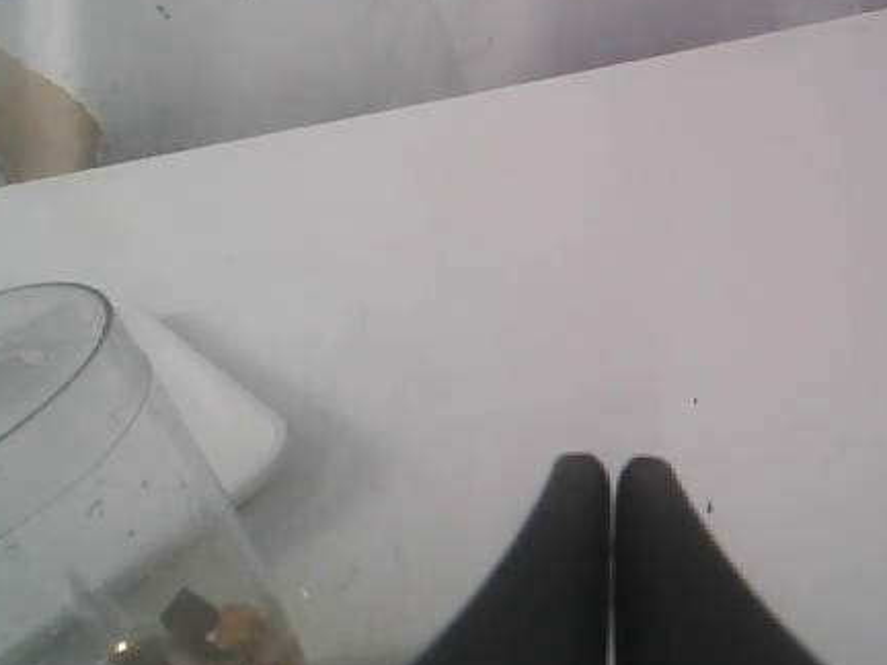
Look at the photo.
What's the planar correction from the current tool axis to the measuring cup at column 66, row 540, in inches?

It's 5.1 in to the left and 2.8 in down in the gripper's frame.

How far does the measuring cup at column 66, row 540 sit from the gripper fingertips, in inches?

About 7.3 in.

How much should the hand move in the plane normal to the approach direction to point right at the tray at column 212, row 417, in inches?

The sideways and vertical offset from the gripper's axis to the tray at column 212, row 417 is 7.4 in to the left and 6.4 in down.

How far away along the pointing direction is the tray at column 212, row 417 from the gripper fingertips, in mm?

It's 351 mm.

